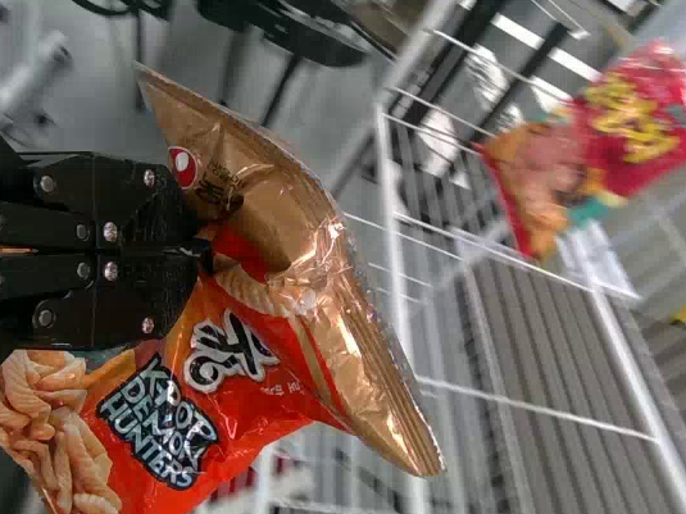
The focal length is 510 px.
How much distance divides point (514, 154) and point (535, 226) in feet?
0.29

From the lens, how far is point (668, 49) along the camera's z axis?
1.649 feet

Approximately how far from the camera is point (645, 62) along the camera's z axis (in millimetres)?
499

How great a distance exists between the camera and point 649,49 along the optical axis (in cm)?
51.3

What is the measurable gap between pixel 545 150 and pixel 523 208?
0.207 ft

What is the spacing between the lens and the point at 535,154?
0.52m

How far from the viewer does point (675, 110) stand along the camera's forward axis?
0.45 m

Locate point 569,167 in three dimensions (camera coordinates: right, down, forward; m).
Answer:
(0.226, -0.090, 0.491)

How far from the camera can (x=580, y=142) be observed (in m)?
0.48

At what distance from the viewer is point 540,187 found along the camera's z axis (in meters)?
0.51

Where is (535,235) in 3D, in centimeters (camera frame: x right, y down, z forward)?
(19.5, -2.2, 50.3)

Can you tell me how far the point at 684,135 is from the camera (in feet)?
1.43

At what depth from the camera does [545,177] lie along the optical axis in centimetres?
50.4

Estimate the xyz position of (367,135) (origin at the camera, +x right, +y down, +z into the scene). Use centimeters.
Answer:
(2.9, -14.2, 58.7)
